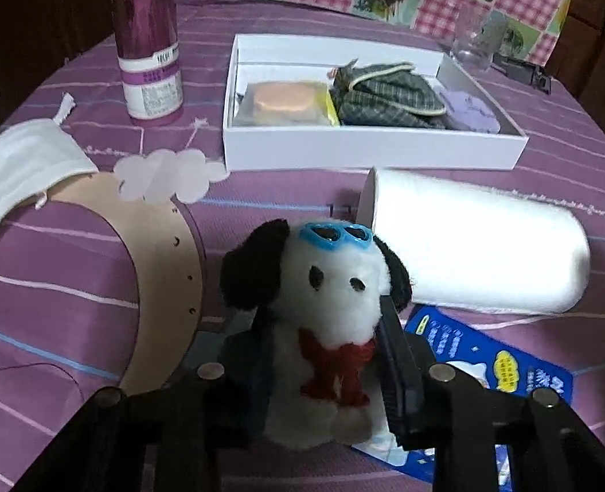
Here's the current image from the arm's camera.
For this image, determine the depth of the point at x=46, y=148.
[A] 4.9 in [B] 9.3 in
[B] 9.3 in

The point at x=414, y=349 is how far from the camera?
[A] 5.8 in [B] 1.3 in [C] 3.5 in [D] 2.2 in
[C] 3.5 in

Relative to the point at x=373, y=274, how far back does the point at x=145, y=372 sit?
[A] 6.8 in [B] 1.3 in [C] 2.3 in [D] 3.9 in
[C] 2.3 in

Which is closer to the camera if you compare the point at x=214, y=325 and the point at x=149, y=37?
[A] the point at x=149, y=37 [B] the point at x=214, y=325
[B] the point at x=214, y=325

